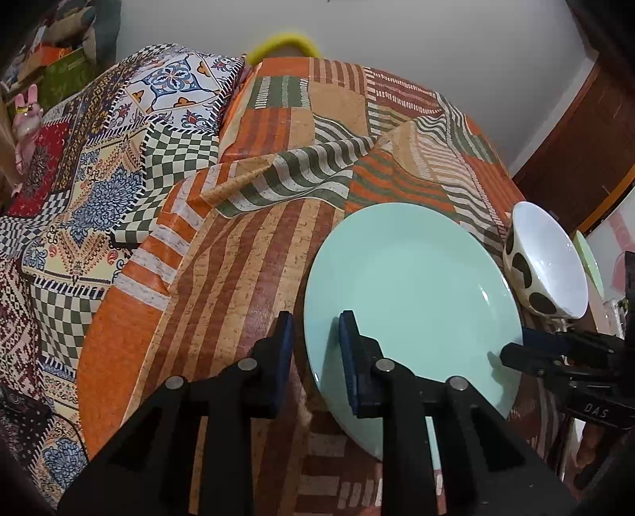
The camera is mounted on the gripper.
Q1. Estimate depth: the mint-green plate located at [413, 302]. Use centimetres. No need to be exact. Digits only.
A1. 15

Q2. In terms of distance to the camera, which is greater: the spot at pixel [396, 58] or the spot at pixel [394, 245]?
A2. spot at pixel [396, 58]

Q3. Give me the range from the camera to the spot at pixel [308, 355]. Use centimetres. No need to be exact. Digits only.
A3. 10

Q4. closest to cam between the spot at pixel [246, 384] and the spot at pixel [305, 253]?
A4. spot at pixel [246, 384]

Q5. Which one is closer up, the spot at pixel [389, 350] or the spot at pixel [485, 209]?
A5. spot at pixel [389, 350]

Q6. How far do you reckon the spot at pixel [389, 350] is from the mint-green plate located at [413, 302]? Use centimetres. No need to be exact. Digits only.
A6. 4

